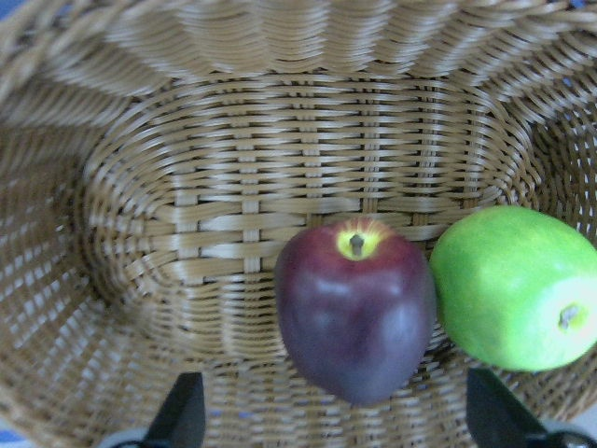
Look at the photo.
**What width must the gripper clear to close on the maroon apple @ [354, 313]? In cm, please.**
I'd estimate 7.2 centimetres.

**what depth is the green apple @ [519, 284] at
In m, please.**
About 0.195 metres.

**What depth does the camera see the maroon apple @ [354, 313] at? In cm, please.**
About 18.3 centimetres from the camera.

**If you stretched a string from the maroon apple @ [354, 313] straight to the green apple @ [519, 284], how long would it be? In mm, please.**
It comes to 78 millimetres.

